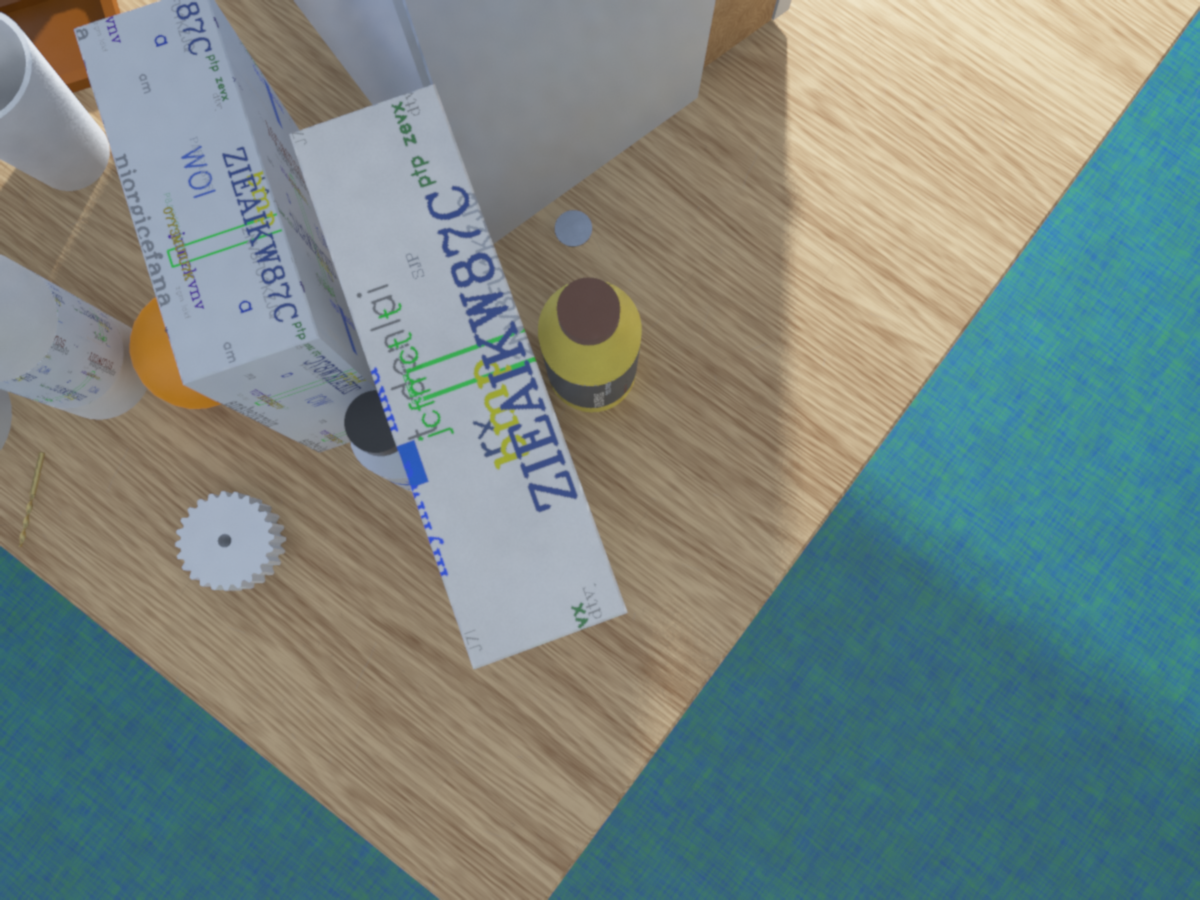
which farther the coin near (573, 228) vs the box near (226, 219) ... coin
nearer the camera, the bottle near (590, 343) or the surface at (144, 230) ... surface at (144, 230)
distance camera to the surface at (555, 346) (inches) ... 21.7
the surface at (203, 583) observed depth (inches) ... 24.5
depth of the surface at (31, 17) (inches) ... 27.1
